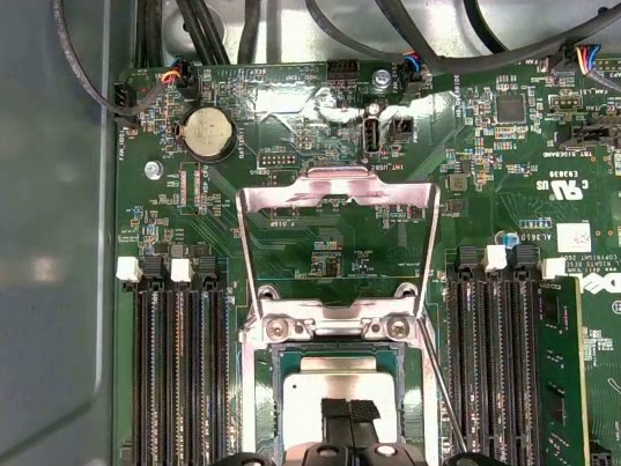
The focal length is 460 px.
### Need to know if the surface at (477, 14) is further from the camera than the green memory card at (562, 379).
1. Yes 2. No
1

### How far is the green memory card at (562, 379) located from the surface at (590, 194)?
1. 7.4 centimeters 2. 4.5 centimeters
1

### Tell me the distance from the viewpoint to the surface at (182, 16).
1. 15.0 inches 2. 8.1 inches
2

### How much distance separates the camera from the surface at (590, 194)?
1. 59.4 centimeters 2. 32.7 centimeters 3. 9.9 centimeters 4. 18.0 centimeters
4

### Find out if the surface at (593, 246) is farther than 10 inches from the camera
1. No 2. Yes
1

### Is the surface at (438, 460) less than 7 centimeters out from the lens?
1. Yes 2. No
2

